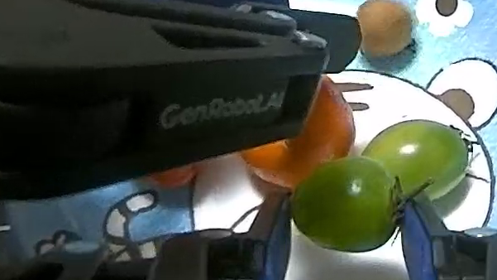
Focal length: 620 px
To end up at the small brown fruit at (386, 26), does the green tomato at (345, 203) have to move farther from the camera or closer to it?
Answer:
farther
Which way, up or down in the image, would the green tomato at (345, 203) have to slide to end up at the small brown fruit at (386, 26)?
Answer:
up
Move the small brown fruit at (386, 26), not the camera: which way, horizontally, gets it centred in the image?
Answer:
left
